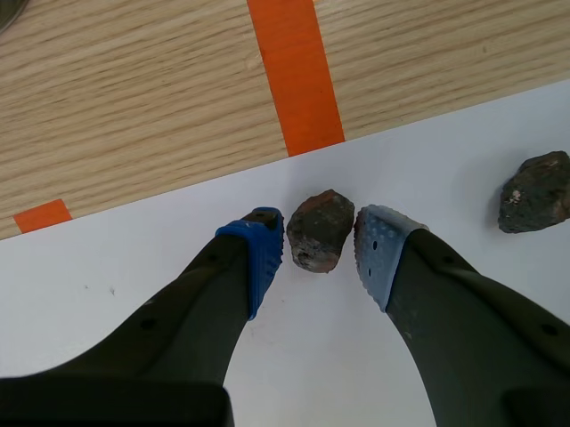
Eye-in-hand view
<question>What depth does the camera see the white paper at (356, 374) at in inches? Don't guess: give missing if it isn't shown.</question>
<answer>roughly 5.8 inches</answer>
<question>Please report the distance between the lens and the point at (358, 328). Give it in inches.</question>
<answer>roughly 5.6 inches</answer>
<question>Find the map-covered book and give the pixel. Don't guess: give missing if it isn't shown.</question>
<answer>missing</answer>
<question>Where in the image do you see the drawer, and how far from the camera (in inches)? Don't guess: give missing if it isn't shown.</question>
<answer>missing</answer>
